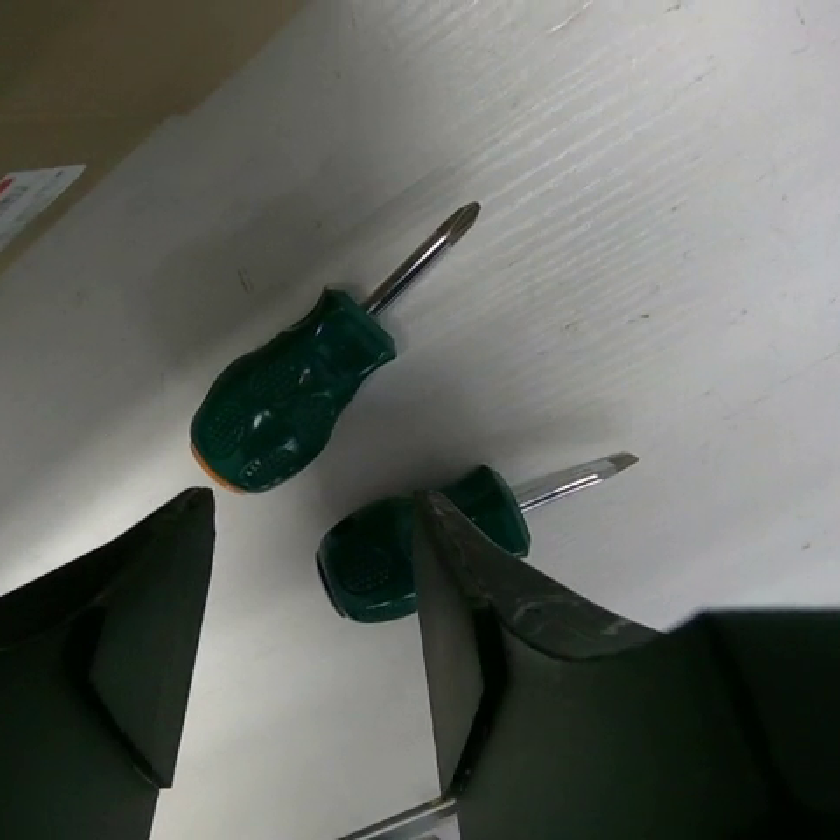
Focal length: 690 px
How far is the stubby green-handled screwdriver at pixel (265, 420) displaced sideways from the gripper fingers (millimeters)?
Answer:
left by 13 millimeters
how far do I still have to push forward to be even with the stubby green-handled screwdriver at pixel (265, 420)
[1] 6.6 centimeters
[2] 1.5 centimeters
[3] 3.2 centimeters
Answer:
3
